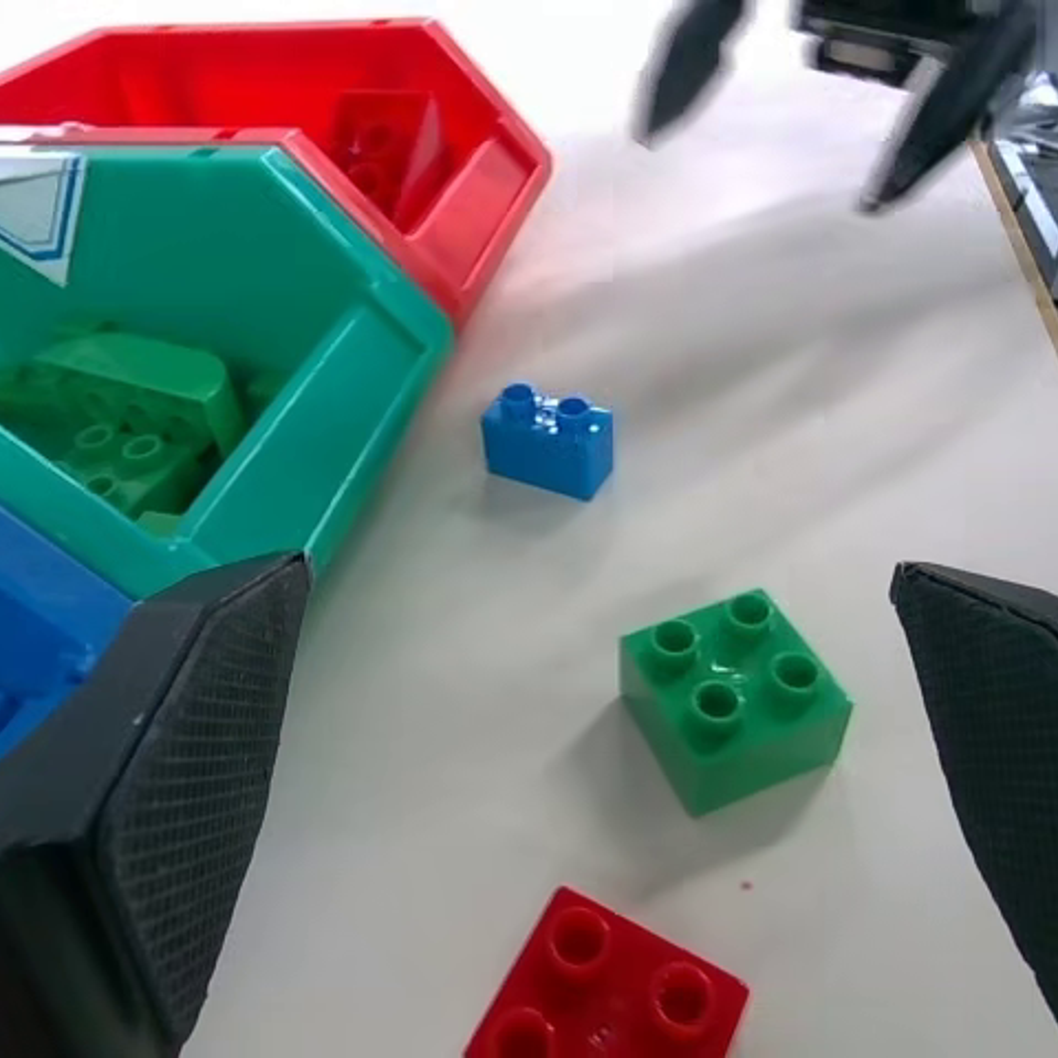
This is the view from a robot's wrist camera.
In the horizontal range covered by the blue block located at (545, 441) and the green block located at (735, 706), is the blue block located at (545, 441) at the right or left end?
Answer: Left.
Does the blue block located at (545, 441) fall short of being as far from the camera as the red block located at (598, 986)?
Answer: No.
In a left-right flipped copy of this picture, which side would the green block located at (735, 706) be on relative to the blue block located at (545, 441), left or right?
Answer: Left.
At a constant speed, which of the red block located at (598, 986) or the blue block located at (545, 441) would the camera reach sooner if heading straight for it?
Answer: The red block.
